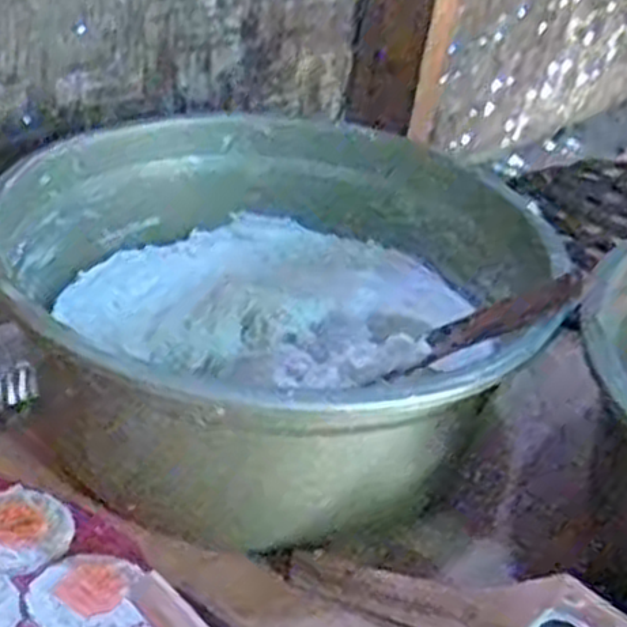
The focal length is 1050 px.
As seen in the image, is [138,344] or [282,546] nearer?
[282,546]

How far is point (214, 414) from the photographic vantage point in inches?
24.52

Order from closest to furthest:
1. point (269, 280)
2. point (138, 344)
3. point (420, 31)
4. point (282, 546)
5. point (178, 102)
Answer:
1. point (282, 546)
2. point (138, 344)
3. point (269, 280)
4. point (178, 102)
5. point (420, 31)

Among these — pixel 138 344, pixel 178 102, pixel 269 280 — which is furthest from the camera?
pixel 178 102

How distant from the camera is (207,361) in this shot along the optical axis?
0.807 metres

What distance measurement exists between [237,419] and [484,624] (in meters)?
0.201

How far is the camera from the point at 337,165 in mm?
950

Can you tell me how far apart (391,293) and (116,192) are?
0.249 meters

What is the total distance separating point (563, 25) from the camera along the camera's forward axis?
1.493 metres

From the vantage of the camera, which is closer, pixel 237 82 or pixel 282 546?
pixel 282 546

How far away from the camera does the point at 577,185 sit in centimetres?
124.9

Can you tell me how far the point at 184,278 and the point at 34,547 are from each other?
0.938ft

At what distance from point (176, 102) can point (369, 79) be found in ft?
0.792

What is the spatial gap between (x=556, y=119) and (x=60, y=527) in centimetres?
115.8

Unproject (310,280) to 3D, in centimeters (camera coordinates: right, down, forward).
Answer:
(-0.3, -2.7, 91.4)

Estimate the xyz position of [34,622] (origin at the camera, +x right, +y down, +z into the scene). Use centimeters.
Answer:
(-17.6, 19.4, 63.8)

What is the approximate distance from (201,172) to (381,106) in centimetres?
33.9

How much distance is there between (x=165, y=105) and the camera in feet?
3.426

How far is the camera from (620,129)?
1.779 meters

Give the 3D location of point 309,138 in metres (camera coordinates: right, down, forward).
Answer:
(-0.005, -0.153, 0.952)

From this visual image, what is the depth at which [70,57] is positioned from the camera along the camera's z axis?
940 millimetres

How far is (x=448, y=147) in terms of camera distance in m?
1.432
